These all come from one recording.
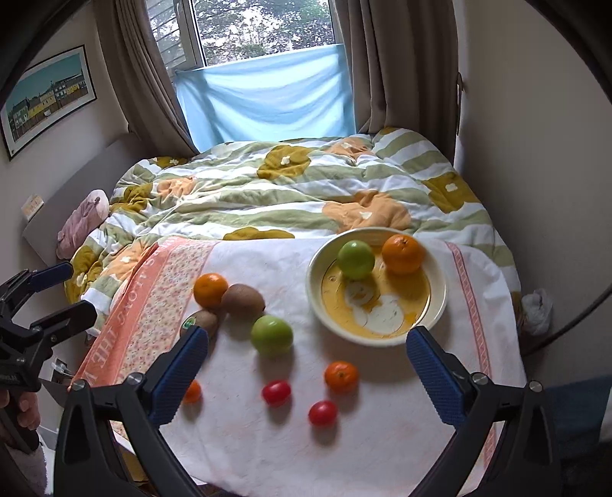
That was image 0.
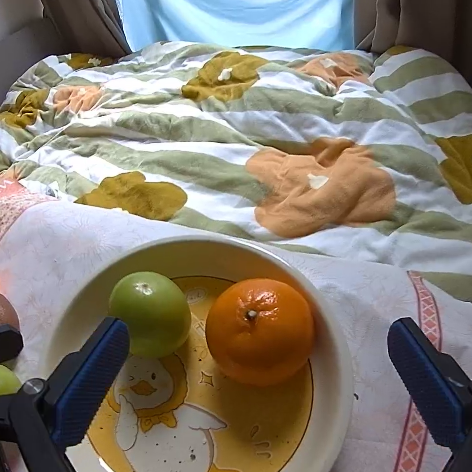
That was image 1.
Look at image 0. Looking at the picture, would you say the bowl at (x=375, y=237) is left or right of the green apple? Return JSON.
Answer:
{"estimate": "right"}
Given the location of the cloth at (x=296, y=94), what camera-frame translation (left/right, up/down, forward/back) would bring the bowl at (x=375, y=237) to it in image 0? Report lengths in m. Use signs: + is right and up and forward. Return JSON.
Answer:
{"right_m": -0.169, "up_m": 0.986, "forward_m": 0.806}
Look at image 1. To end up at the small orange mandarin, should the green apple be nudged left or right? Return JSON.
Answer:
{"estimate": "right"}
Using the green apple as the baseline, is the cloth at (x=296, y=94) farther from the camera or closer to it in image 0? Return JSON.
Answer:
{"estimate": "farther"}
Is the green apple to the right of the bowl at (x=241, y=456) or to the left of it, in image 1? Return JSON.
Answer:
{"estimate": "left"}
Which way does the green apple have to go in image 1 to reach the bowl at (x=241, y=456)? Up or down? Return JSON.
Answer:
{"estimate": "down"}
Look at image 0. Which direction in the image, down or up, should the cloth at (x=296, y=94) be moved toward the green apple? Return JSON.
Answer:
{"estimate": "down"}
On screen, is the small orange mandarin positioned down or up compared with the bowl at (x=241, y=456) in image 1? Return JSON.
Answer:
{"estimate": "up"}
